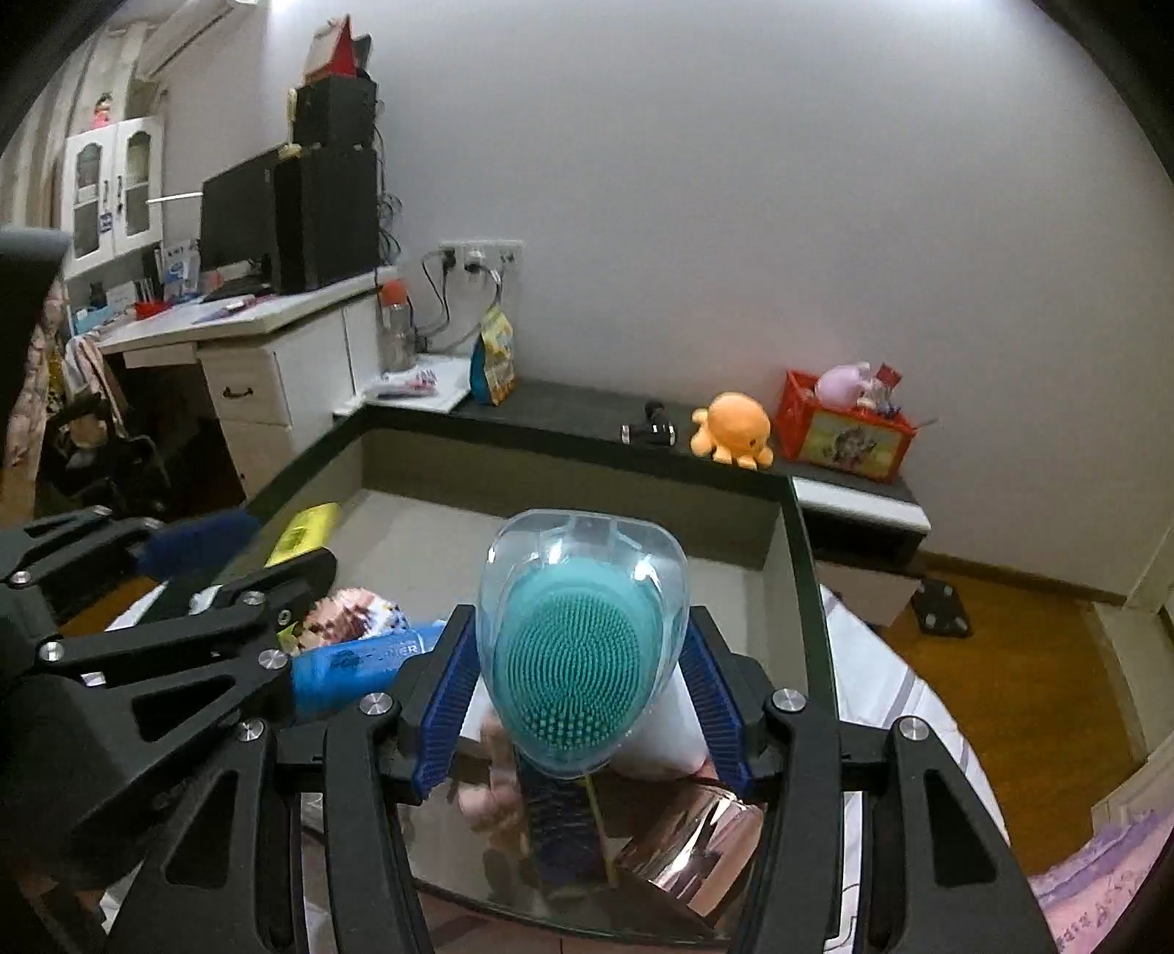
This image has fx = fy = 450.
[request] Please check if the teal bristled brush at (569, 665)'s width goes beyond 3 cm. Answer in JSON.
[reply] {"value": true}
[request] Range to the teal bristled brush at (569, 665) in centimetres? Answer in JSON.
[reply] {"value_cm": 9.0}
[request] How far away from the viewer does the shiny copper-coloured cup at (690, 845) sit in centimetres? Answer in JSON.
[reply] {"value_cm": 10.2}
